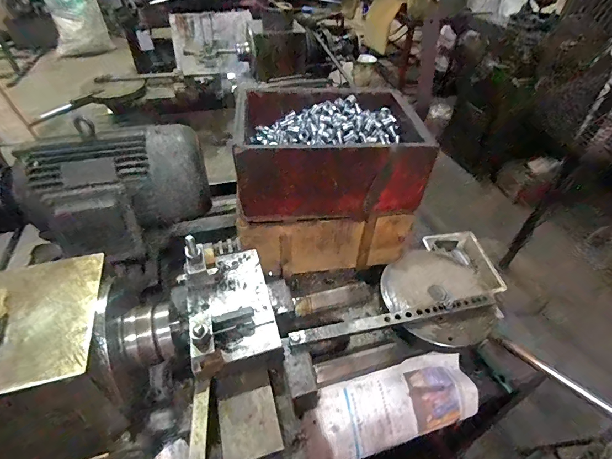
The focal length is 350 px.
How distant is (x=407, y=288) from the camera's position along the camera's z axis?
58.9cm

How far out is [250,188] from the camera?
24.05 inches

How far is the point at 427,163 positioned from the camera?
0.61m

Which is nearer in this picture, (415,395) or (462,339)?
(462,339)

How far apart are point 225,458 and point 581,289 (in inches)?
70.37

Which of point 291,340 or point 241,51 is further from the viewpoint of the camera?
point 241,51

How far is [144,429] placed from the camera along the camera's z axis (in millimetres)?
438

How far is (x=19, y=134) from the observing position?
2.543ft

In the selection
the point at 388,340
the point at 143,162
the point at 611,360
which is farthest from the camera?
the point at 611,360

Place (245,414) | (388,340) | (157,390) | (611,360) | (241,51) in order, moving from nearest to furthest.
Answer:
(245,414), (157,390), (388,340), (241,51), (611,360)

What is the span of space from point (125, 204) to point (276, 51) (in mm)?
863

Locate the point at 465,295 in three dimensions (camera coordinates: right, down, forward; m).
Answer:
(0.263, 0.108, 0.563)

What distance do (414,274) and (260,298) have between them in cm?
27.6

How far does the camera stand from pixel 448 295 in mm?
563

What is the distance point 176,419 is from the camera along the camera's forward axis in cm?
44.7

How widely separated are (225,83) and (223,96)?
0.169 feet

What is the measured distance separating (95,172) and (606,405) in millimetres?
858

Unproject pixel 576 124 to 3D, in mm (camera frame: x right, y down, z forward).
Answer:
(1017, -396, 1268)

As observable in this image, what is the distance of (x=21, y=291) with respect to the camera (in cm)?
39.0

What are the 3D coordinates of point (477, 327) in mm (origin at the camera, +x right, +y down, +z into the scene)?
(266, 151, 529)

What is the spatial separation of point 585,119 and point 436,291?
1.16 meters

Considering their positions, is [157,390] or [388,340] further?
[388,340]

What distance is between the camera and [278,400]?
450mm
